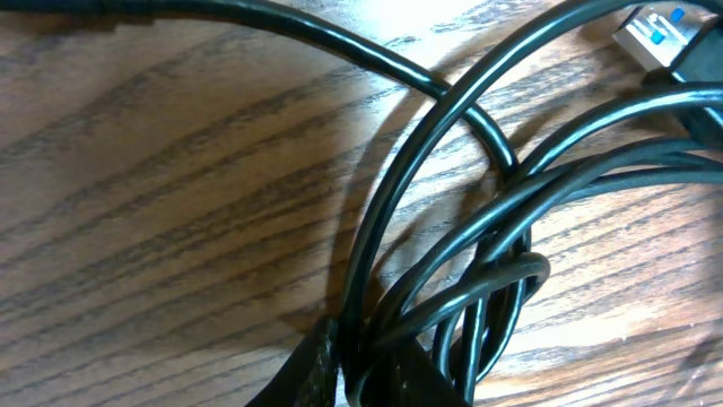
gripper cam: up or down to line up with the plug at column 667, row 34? up
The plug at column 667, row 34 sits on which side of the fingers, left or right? right
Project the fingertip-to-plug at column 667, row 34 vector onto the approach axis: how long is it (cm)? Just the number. 2.5
